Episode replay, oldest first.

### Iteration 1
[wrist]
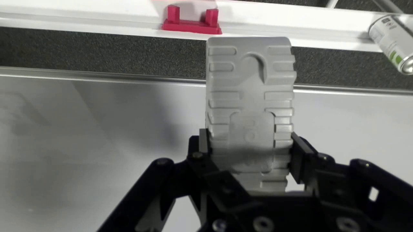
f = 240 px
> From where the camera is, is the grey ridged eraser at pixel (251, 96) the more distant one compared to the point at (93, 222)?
No
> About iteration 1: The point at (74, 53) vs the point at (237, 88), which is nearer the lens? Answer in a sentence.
The nearer to the camera, of the point at (74, 53) and the point at (237, 88), is the point at (237, 88).
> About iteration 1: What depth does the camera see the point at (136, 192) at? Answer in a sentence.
The point at (136, 192) has a depth from the camera of 9.6 cm.

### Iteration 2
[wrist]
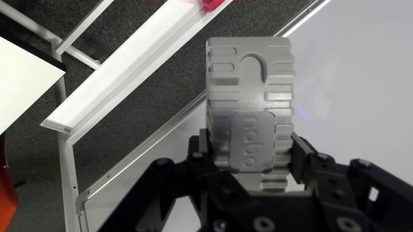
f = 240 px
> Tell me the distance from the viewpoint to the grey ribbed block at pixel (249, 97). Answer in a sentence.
By my estimate, the grey ribbed block at pixel (249, 97) is 14.1 cm from the camera.
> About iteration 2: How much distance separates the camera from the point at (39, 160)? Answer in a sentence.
The range from the camera to the point at (39, 160) is 158.3 cm.
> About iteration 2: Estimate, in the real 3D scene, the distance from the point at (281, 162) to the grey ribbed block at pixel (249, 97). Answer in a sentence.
The distance separating the point at (281, 162) and the grey ribbed block at pixel (249, 97) is roughly 4.6 cm.
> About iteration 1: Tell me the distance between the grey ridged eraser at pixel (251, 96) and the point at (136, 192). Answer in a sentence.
distance from the grey ridged eraser at pixel (251, 96) to the point at (136, 192) is roughly 8.6 cm
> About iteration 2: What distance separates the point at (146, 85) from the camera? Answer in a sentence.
Measured from the camera, the point at (146, 85) is 161.5 cm away.
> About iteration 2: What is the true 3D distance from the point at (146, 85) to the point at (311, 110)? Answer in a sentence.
The vector from the point at (146, 85) to the point at (311, 110) has a length of 135.3 cm.
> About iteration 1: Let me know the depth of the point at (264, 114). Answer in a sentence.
The z-distance from the camera to the point at (264, 114) is 14.6 cm.
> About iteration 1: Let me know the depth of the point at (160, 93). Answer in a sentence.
The camera depth at the point at (160, 93) is 47.3 cm.
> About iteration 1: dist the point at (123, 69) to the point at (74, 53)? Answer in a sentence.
The point at (123, 69) and the point at (74, 53) are 32.5 cm apart.
